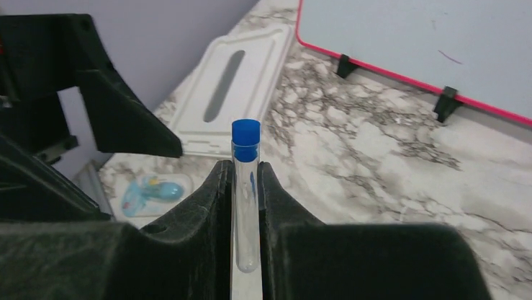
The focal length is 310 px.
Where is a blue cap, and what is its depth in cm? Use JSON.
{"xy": [244, 127], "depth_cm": 13.6}
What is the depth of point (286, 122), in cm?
48.1
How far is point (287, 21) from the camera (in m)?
0.63
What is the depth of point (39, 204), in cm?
14.4
